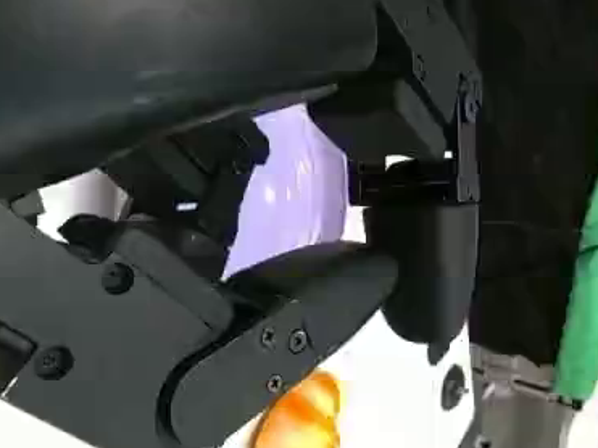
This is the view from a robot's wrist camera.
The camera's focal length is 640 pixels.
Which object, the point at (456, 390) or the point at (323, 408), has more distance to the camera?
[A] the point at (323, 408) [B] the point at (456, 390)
[B]
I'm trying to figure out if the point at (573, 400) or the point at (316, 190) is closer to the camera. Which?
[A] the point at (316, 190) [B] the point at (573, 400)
[A]
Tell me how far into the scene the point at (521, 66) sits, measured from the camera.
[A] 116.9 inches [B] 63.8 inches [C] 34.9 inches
[C]
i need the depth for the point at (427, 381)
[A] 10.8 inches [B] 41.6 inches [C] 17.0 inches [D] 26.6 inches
[D]
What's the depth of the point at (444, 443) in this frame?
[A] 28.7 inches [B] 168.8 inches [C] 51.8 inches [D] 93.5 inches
[A]
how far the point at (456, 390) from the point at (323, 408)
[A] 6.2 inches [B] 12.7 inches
[B]
